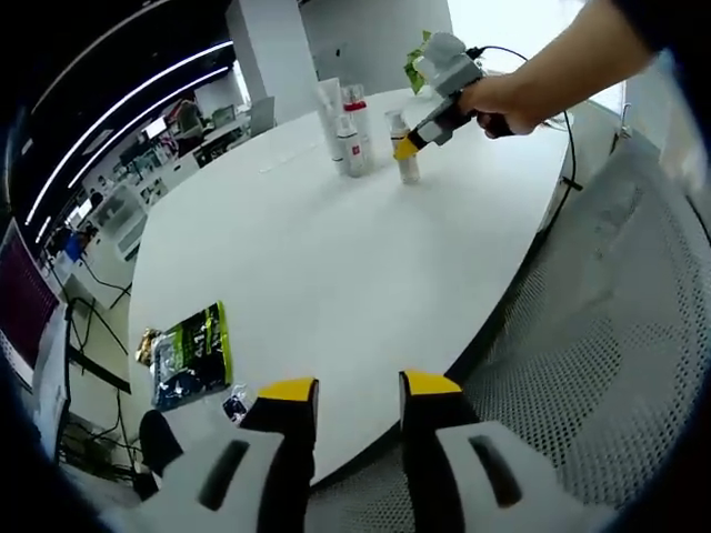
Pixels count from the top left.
> Looking at this photo, what's the depth of the white table @ (332, 267)? Report lengths in centimeters.
The camera is 27.3 centimeters from the white table @ (332, 267).
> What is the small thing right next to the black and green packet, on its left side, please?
A small, shiny gold-coloured item
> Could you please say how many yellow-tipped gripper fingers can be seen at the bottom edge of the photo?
There are two yellow-tipped fingers at the bottom edge.
> Camera-to-surface at (259, 170) range? Report lengths in centimeters.
It's 55.5 centimeters away.
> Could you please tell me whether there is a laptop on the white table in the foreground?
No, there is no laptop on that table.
